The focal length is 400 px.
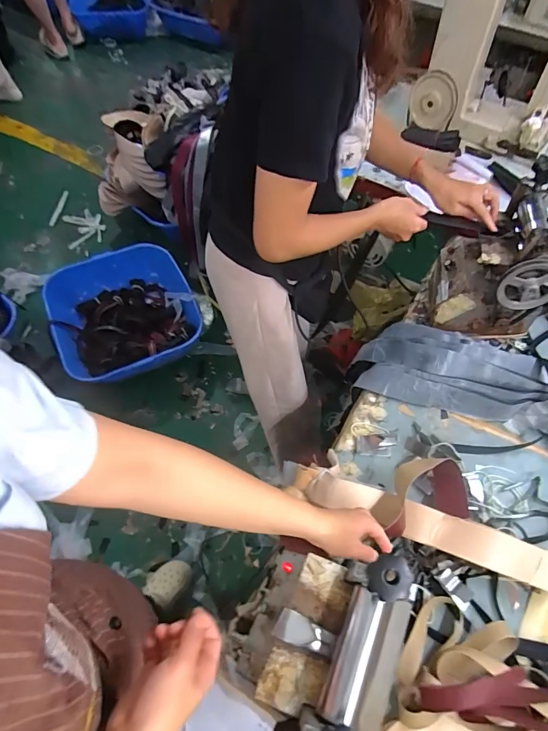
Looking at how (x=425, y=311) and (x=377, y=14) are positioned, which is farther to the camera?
(x=425, y=311)

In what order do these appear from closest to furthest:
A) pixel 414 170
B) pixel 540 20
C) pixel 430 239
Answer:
pixel 414 170 < pixel 540 20 < pixel 430 239

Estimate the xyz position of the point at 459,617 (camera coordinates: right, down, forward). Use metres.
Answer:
(0.290, 0.395, 0.556)

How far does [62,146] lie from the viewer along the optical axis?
2027 mm

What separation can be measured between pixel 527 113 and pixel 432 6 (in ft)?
2.376

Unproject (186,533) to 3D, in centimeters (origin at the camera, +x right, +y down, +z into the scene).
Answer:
(-27.8, 55.1, 126.3)

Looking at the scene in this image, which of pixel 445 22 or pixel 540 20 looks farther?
pixel 540 20

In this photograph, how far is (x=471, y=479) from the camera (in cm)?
66.6

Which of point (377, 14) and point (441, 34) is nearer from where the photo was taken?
point (377, 14)

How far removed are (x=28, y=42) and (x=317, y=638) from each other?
2.797 meters

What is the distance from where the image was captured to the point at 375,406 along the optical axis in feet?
2.563

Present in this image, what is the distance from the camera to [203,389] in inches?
62.18

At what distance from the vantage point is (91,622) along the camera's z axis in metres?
0.390

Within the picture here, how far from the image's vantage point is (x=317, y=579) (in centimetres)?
44.8

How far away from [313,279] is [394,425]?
33.8 centimetres

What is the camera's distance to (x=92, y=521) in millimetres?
1267

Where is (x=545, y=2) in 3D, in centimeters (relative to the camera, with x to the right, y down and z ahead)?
(84.9, -110.0, 135.0)

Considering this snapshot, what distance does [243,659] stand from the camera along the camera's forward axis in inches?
18.66

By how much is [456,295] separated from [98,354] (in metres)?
1.220

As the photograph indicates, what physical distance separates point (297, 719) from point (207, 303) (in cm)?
155.2

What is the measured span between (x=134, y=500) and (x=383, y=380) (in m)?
0.560

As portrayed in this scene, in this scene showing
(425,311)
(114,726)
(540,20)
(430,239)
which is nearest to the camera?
(114,726)

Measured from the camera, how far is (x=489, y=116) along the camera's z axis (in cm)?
110.8
